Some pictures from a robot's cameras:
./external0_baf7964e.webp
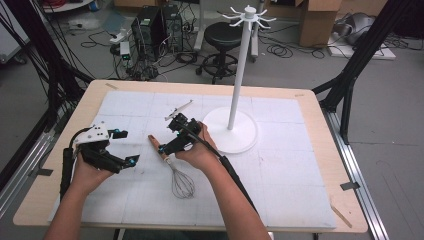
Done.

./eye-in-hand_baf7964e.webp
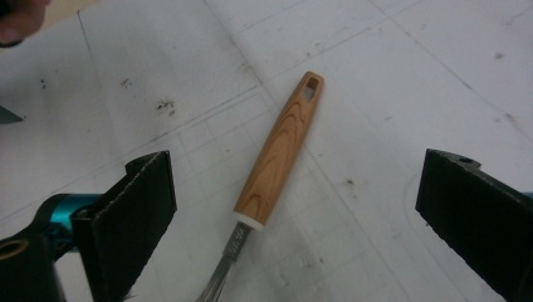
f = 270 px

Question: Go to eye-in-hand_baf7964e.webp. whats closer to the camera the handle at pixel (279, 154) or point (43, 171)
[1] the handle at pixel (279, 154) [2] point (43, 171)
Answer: [1] the handle at pixel (279, 154)

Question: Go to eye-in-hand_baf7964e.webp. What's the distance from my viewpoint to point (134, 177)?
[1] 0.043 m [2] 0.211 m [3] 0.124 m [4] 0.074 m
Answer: [4] 0.074 m

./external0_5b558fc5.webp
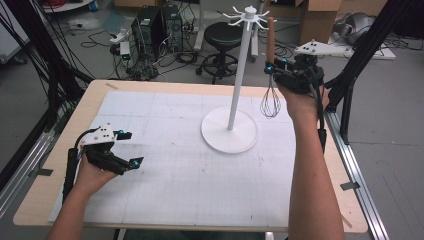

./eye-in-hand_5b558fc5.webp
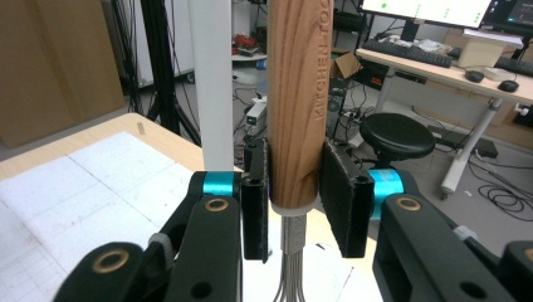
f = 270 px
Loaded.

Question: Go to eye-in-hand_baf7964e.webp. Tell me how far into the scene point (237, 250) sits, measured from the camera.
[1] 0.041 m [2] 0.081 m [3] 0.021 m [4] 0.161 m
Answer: [4] 0.161 m

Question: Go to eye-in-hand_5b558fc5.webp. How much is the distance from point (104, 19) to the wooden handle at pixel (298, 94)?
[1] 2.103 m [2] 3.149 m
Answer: [1] 2.103 m

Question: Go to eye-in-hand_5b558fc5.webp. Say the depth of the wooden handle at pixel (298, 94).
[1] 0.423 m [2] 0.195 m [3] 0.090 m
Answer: [3] 0.090 m

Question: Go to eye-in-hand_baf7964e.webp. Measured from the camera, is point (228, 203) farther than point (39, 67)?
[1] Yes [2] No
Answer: [2] No

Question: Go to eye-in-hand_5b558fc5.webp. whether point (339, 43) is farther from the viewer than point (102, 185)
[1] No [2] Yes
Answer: [2] Yes

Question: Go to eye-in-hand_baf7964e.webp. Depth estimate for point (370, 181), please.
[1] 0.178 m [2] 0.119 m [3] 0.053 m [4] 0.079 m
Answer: [1] 0.178 m

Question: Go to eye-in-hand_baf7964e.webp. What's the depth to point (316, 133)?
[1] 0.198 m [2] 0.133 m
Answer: [1] 0.198 m

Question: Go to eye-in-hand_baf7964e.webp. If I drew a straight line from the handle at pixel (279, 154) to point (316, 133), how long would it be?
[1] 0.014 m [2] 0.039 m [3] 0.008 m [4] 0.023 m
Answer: [2] 0.039 m

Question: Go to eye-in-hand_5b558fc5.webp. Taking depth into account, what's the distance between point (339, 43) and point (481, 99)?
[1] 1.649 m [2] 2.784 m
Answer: [1] 1.649 m

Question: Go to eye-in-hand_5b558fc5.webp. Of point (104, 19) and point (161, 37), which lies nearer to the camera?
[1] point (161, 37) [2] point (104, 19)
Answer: [1] point (161, 37)

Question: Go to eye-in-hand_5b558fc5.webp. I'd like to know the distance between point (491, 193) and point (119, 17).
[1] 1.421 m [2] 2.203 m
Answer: [2] 2.203 m

